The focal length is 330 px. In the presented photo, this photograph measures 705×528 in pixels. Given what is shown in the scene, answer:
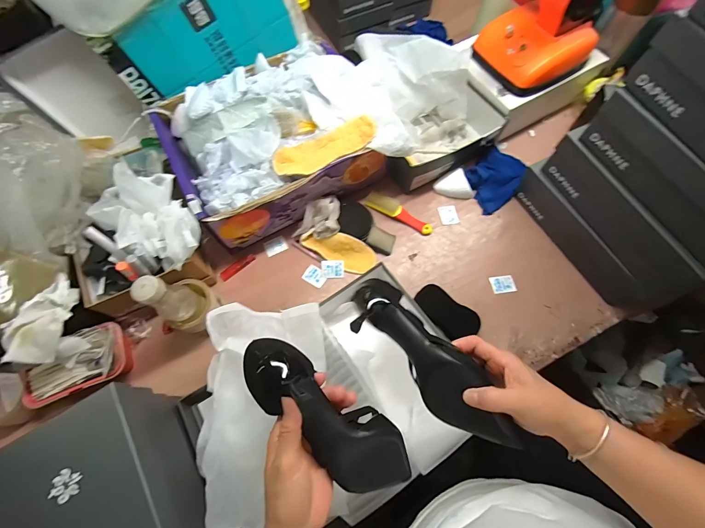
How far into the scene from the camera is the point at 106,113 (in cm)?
67.8

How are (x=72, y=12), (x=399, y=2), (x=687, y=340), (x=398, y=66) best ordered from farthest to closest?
(x=687, y=340) → (x=399, y=2) → (x=398, y=66) → (x=72, y=12)

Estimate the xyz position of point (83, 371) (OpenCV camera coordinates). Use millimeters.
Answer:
(-471, 188, 579)

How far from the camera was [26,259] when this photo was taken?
55.2cm

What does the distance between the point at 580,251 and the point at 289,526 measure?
26.34 inches

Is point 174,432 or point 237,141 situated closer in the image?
point 174,432

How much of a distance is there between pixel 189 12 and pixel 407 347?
0.680 m

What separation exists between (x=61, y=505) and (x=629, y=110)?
0.882 meters

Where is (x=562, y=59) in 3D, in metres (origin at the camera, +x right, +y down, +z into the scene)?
(0.431, -0.420, 0.680)

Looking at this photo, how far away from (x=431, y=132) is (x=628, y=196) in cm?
40.3

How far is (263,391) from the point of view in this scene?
12.92 inches

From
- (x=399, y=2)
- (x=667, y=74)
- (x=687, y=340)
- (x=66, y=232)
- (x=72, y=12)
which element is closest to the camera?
(x=667, y=74)

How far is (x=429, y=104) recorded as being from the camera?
2.560ft

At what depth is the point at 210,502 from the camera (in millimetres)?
442

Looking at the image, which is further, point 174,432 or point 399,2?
point 399,2

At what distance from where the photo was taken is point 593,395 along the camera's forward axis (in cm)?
84.3

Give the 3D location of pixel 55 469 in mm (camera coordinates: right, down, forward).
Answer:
(-350, 243, 390)

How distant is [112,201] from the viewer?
23.15 inches

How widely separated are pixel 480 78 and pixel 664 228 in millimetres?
457

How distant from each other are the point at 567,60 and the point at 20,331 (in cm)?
110.4

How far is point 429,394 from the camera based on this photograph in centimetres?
38.2

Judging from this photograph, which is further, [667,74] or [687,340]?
[687,340]

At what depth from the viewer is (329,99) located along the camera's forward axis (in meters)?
0.634
